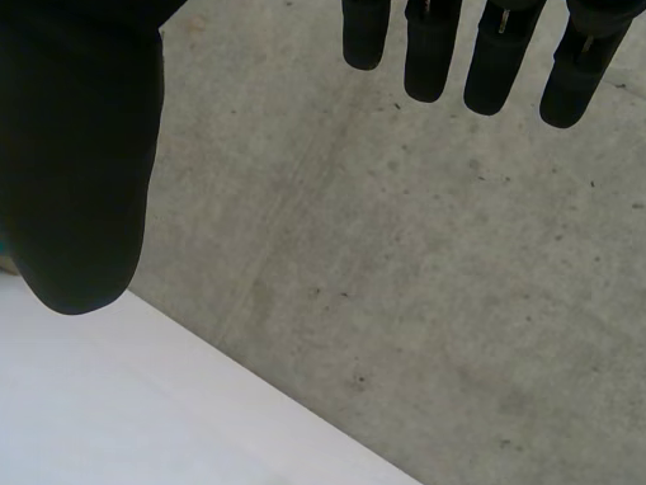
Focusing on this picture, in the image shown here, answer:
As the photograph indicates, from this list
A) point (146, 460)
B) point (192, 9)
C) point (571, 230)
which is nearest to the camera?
point (146, 460)

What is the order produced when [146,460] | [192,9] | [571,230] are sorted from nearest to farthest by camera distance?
[146,460] → [571,230] → [192,9]

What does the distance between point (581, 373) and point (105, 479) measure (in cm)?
53.3

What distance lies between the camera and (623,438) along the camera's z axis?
0.586m

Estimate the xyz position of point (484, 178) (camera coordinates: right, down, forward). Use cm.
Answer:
(20.7, -8.2, 63.5)

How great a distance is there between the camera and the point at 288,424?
0.632m

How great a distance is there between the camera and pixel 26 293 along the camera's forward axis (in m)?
0.614

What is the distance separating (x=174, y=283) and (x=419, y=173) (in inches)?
15.70

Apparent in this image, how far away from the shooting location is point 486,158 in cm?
63.4

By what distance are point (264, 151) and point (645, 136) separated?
1.608 ft

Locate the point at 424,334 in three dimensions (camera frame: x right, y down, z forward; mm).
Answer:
(135, 122, 657)

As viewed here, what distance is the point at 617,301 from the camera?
58.9 centimetres

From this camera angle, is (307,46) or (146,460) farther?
(307,46)

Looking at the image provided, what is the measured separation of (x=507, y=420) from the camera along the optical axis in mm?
626

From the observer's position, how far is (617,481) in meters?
0.587

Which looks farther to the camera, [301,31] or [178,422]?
[301,31]

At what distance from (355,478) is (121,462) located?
281 mm

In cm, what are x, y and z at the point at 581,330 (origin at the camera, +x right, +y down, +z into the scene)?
(32.0, 10.9, 60.0)

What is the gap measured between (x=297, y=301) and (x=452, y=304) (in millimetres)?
214

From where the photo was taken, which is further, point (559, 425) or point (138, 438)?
point (559, 425)

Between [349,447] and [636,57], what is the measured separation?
0.602m

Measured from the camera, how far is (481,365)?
635 mm

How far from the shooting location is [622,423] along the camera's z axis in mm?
586
